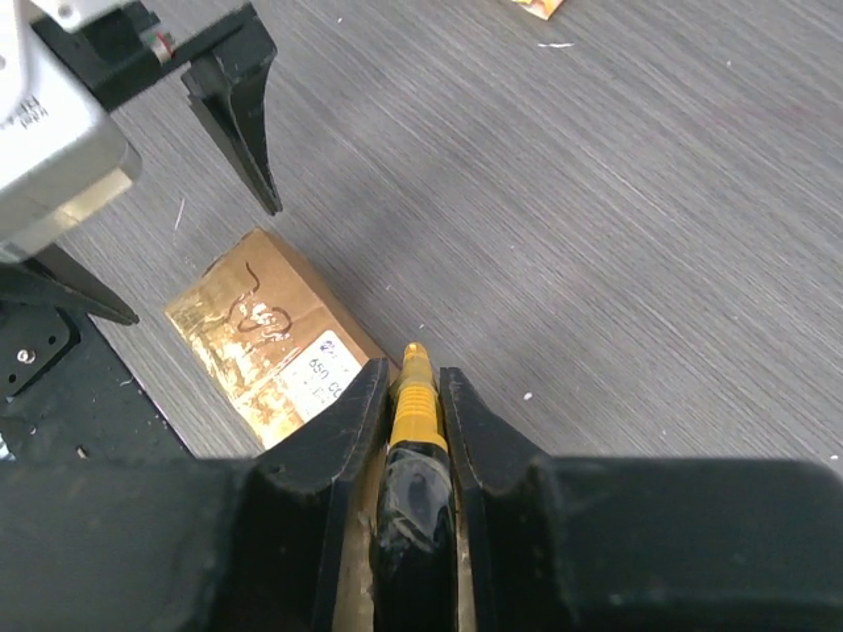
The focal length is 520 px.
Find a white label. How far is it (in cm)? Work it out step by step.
Position in the image: (326, 368)
Endpoints: (291, 400), (348, 350)
Apparent span = √((348 - 291)² + (400 - 350)²) = 76 px
Physical span ≈ 4.0 cm
Depth = focal length × physical span / apparent span = 520 × 4.0 / 76 = 27.4 cm
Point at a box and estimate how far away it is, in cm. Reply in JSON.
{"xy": [261, 321], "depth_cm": 27.7}
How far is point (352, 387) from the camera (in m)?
0.120
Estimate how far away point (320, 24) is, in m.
0.384
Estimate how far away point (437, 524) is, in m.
0.080
